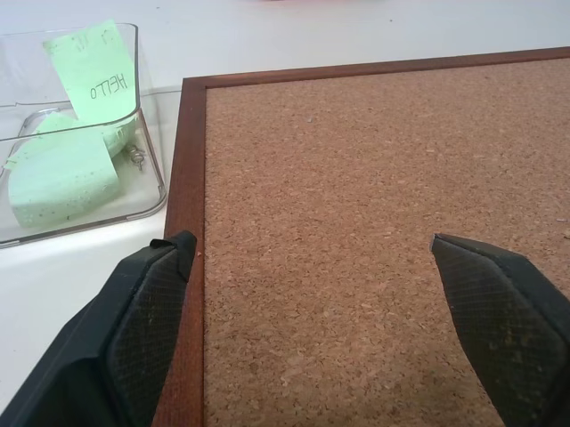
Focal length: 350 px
From the camera's viewpoint, the closer of pixel (423, 173) and pixel (278, 305) is pixel (278, 305).
The photo places pixel (98, 189) at a depth of 19.3cm.
The distance between the lens and pixel (426, 93) is 24.2cm.
Of pixel (328, 344) and pixel (513, 282), nearest the camera position is pixel (513, 282).
The depth of pixel (93, 166) is 18.8cm.
The segment joining pixel (98, 189) and pixel (93, 166) has a length of 1.3cm.
